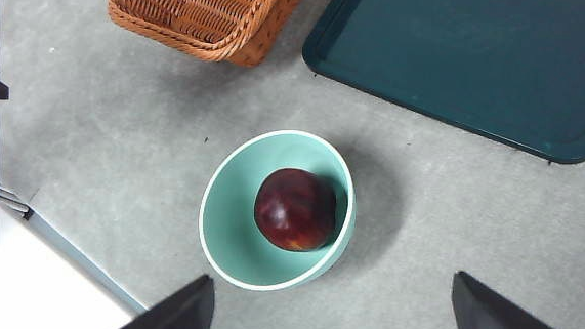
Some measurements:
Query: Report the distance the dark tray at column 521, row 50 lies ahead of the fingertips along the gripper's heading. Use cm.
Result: 27.2cm.
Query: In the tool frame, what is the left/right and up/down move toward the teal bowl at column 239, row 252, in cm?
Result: Left by 6.9cm and down by 10.1cm.
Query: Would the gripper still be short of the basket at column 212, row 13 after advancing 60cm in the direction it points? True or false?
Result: False.
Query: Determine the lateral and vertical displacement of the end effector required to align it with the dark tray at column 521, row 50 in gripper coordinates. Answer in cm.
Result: Right by 14.8cm and up by 3.3cm.
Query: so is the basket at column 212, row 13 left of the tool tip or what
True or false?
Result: True.
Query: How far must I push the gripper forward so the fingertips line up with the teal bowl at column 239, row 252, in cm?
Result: 19.0cm.
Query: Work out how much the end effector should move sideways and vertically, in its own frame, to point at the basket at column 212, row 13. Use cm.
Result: Left by 12.8cm and up by 5.6cm.
